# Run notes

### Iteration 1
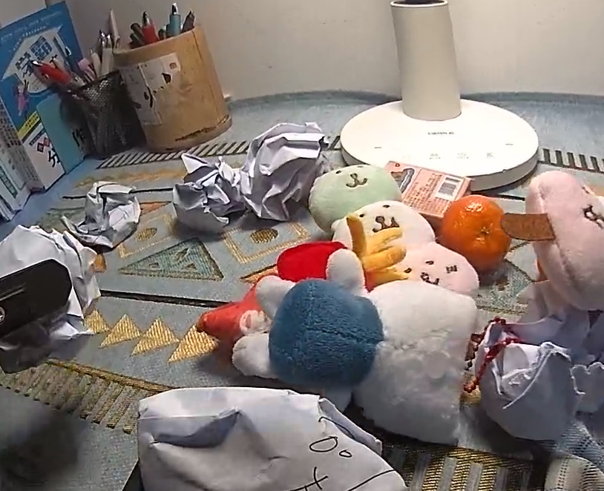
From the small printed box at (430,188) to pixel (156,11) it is 39.3 centimetres.

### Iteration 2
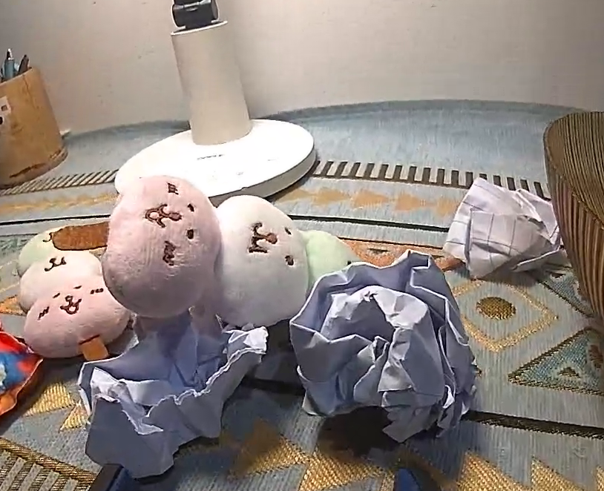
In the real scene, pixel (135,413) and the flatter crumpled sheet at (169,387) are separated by 1.6 centimetres, point to point.
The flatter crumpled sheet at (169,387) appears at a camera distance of 14.4 centimetres.
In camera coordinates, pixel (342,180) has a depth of 32.8 centimetres.

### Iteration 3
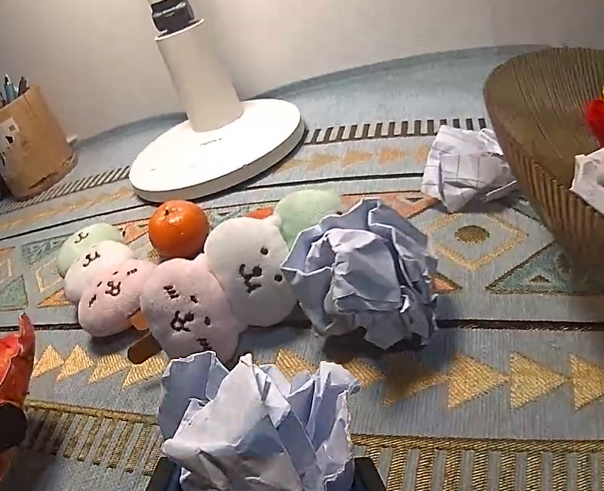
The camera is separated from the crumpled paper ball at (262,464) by 9.5 centimetres.

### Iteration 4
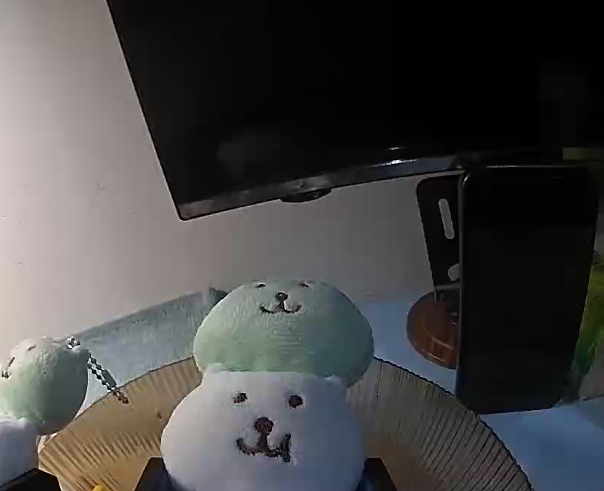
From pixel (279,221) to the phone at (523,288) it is 18.4 centimetres.
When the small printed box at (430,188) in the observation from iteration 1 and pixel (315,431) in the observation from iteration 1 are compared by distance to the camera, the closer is pixel (315,431) in the observation from iteration 1.
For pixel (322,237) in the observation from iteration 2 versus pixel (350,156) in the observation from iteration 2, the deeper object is pixel (350,156) in the observation from iteration 2.
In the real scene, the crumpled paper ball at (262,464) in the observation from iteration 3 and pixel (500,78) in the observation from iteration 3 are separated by 22.6 centimetres, point to point.
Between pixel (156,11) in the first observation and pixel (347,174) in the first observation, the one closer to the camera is pixel (347,174) in the first observation.
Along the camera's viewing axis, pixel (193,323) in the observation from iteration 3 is 19.6 centimetres out.
